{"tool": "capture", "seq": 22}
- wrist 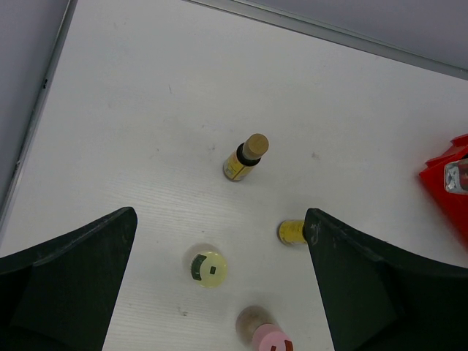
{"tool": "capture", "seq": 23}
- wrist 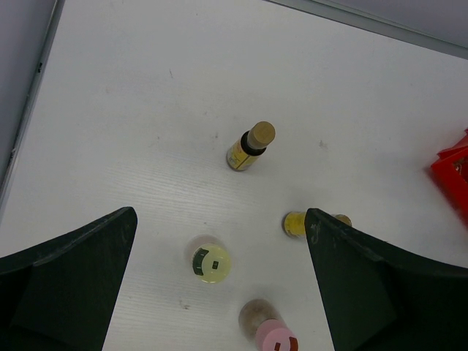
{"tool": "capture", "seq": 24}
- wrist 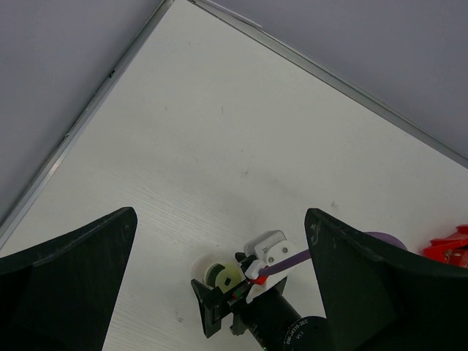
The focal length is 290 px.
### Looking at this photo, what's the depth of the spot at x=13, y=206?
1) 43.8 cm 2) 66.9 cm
1

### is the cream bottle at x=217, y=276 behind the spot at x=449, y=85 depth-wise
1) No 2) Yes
1

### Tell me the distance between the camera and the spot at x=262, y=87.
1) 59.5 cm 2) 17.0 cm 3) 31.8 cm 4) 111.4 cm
1

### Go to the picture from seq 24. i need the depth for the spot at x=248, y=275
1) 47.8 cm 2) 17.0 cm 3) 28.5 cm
3

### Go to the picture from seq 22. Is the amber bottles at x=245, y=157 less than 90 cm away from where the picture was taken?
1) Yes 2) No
1

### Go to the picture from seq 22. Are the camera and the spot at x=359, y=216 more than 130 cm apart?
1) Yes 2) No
2

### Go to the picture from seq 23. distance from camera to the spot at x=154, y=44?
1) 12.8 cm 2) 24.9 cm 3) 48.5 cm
3

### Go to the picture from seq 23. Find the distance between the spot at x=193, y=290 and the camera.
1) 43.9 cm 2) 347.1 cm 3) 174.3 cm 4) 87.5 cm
1

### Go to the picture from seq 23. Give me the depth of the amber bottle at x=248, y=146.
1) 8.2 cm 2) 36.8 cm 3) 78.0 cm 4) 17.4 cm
2

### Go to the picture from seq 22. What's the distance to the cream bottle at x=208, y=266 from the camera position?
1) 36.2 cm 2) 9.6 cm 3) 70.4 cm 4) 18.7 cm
1

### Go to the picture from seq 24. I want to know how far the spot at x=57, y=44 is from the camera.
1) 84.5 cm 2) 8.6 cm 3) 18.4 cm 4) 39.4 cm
4

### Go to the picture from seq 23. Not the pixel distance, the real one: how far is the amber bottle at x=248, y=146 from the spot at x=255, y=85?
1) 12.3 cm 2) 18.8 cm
2

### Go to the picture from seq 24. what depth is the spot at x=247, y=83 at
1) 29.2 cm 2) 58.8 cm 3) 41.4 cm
2

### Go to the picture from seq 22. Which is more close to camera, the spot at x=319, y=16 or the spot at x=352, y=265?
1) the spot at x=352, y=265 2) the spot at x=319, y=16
1

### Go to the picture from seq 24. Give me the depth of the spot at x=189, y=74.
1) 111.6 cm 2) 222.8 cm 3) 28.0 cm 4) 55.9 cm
4

